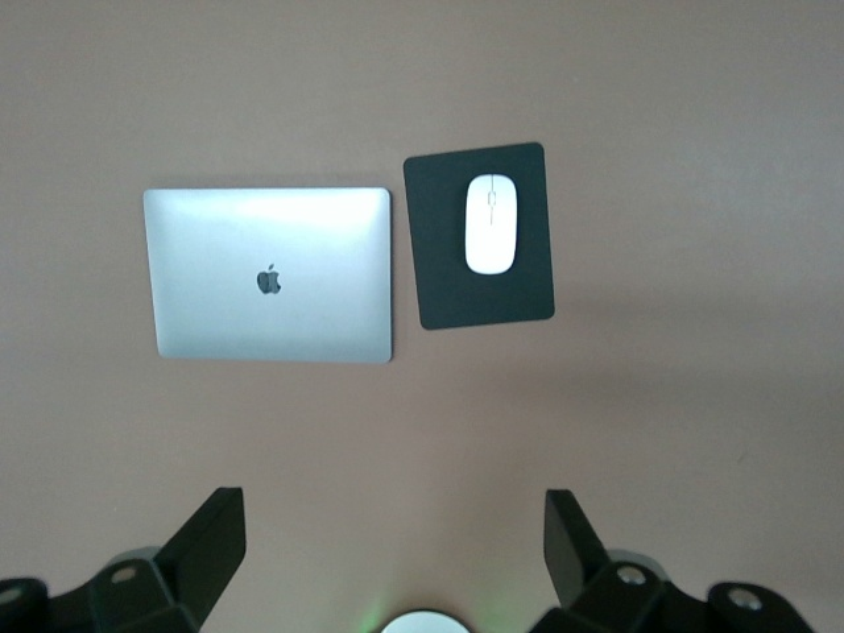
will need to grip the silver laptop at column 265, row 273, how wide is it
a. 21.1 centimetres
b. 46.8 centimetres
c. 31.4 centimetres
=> a
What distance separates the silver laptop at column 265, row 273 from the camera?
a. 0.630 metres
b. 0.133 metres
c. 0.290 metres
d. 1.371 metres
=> a
